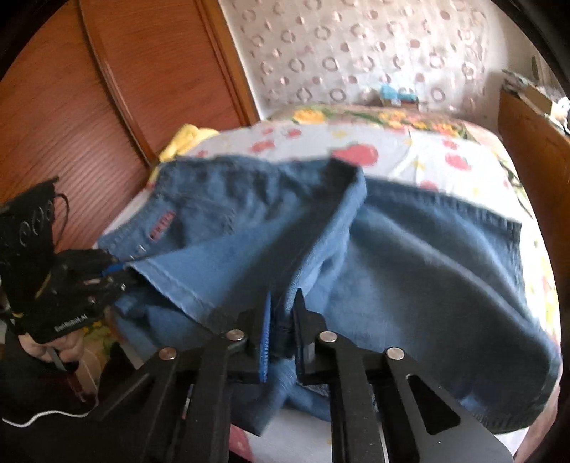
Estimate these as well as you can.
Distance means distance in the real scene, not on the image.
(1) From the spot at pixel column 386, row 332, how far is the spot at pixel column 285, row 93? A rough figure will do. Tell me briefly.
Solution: roughly 2234mm
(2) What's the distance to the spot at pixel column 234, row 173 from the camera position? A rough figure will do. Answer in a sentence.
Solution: Its depth is about 249mm.
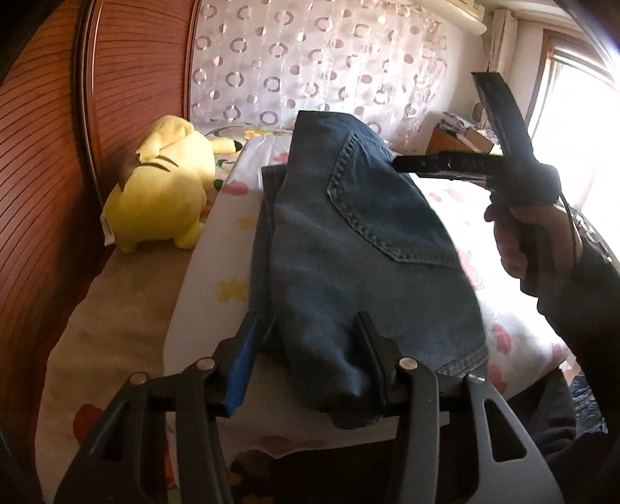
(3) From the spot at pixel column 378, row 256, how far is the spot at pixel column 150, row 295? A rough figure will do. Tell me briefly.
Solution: roughly 421mm
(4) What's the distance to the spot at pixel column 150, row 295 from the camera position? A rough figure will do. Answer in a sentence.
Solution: Its depth is about 380mm.
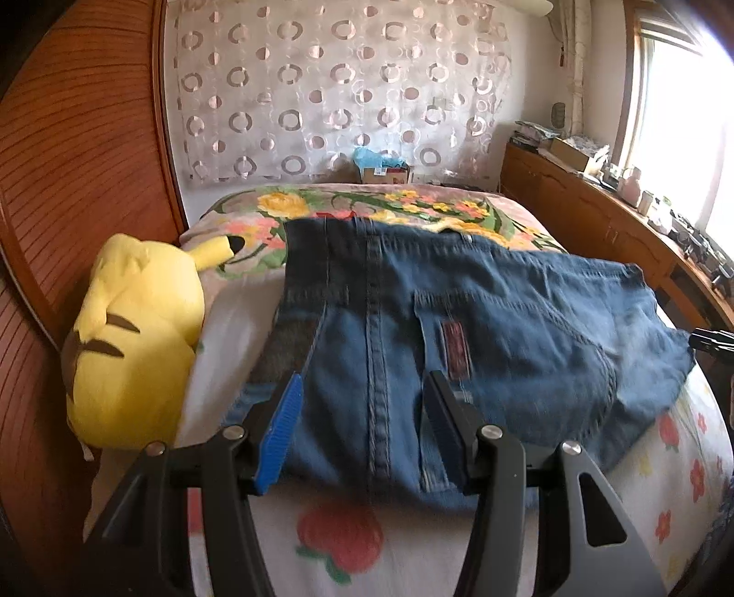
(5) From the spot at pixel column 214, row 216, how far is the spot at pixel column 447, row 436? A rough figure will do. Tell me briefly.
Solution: roughly 1047mm
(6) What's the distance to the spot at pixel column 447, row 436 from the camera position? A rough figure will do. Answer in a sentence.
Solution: Its depth is about 81mm.
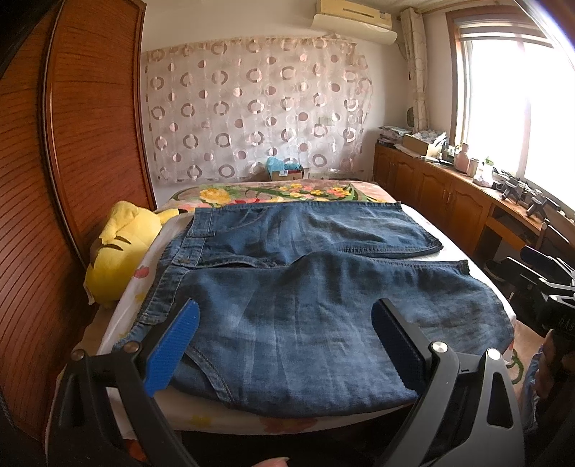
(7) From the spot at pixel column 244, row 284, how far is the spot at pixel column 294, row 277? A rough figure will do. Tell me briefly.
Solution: roughly 65mm
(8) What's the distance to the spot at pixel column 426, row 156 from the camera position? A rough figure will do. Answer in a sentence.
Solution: Its depth is about 1447mm.
